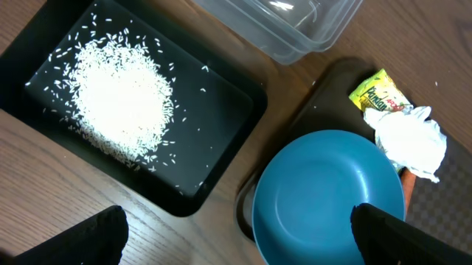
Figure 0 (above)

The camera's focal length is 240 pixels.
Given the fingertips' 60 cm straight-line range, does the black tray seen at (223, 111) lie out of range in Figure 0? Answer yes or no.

no

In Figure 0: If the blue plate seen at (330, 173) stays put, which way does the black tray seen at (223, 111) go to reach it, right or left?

right

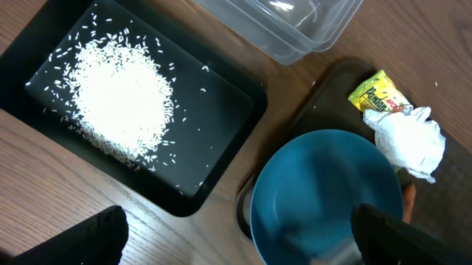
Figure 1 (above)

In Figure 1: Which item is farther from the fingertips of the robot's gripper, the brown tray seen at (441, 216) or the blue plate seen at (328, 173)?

brown tray

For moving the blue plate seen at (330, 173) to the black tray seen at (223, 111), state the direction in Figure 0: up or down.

up

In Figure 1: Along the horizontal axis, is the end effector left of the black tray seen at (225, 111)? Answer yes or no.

no

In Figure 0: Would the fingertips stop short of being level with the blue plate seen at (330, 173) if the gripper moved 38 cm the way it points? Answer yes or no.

no

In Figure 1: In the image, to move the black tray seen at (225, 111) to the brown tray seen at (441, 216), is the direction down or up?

down

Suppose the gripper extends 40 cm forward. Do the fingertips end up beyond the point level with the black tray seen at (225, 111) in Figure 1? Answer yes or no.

yes

